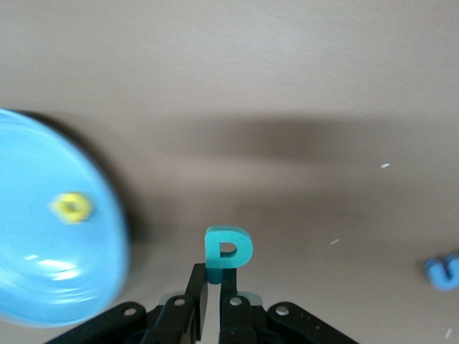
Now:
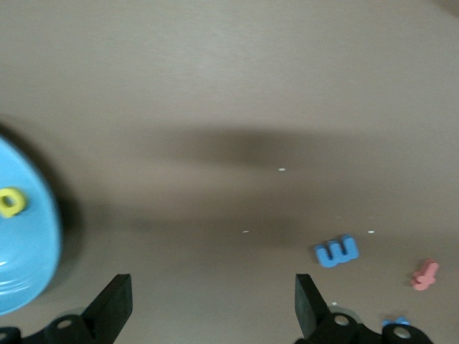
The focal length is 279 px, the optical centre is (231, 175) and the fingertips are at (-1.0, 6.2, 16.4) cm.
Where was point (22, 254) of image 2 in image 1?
[89, 261]
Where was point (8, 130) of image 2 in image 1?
[71, 130]
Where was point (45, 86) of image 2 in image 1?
[105, 78]
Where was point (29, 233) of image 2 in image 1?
[95, 240]
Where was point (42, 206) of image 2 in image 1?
[107, 212]
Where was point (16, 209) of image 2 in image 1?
[81, 215]
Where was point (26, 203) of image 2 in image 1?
[91, 208]
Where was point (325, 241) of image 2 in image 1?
[441, 255]
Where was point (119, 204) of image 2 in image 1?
[184, 209]
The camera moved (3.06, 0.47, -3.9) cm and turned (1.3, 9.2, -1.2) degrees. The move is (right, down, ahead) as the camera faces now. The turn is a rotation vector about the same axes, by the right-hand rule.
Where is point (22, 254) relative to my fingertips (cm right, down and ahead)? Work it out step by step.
Match in image 1: (89, 261)
Lens distortion: small
Corrected for the turn = (89, 261) rotated by (-1.3, -9.2, 1.2) degrees = (23, 274)
Disparity in y = 274 − 254 = 20 px
Pixels from centre = 274 − 175 = 99 px
Depth = (focal length × move down − pixels from centre × move ahead) ÷ disparity = (279 × 0.47 − 99 × (-3.9)) ÷ 20 = (131.13 − (-386.1)) ÷ 20 = 517.23 ÷ 20 = 25.9 cm
Right of the camera ≈ -19.7 cm
Down from the camera ≈ 7.4 cm
From the fingertips = (right, down, depth) − fingertips = (-19.7, 7.4, 25.9) − (-1.0, 6.2, 16.4) = (-18.7, 1.2, 9.5) cm
Between the fingers? no
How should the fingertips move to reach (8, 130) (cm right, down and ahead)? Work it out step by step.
Match in image 1: (71, 130)
Lens distortion: small
Corrected for the turn = (71, 130) rotated by (-1.3, -9.2, 1.2) degrees = (7, 127)
Disparity in y = 127 − 130 = -3 px, too small to triangulate
Depth by eye ≈ 23.6 cm
Right of the camera ≈ -19.1 cm
Down from the camera ≈ -3.8 cm
From the fingertips = (right, down, depth) − fingertips = (-19.1, -3.8, 23.6) − (-1.0, 6.2, 16.4) = (-18.1, -10.0, 7.2) cm
Between the fingers? no
